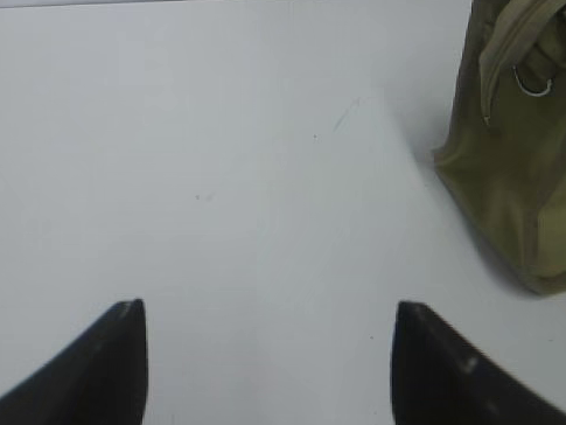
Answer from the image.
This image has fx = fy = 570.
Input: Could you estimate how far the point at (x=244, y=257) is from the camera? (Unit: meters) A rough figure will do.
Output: 0.42 meters or so.
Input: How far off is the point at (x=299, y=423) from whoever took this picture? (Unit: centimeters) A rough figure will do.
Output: I'd say 35 centimeters.
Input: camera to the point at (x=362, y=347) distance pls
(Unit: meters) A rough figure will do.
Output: Its depth is about 0.38 meters.
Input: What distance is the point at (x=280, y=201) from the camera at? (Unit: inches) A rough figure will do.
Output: Maybe 18 inches.
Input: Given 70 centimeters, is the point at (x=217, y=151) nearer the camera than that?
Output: yes
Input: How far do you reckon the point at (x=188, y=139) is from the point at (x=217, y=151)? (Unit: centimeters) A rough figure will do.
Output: Best guess: 3 centimeters.
